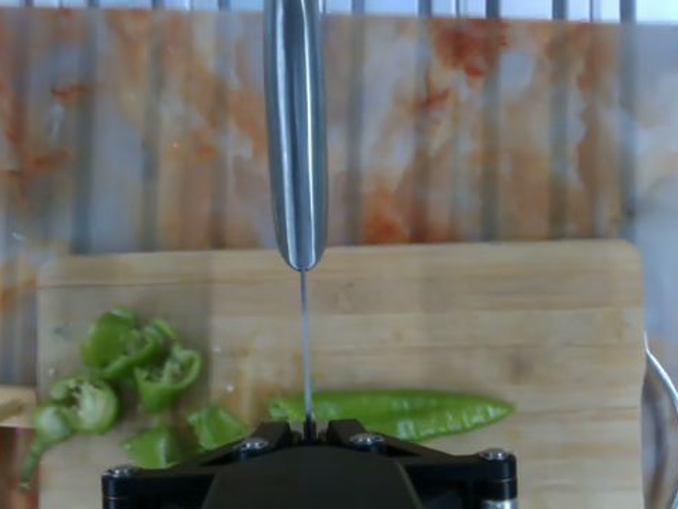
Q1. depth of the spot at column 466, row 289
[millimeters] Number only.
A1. 361

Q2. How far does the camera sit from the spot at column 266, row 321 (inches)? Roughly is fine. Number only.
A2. 14

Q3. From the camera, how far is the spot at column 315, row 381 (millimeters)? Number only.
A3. 356

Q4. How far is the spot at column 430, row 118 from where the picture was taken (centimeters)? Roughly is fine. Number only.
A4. 38

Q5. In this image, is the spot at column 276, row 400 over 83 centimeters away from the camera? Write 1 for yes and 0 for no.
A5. 0

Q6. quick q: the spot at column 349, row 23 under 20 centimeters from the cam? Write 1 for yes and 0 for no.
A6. 0

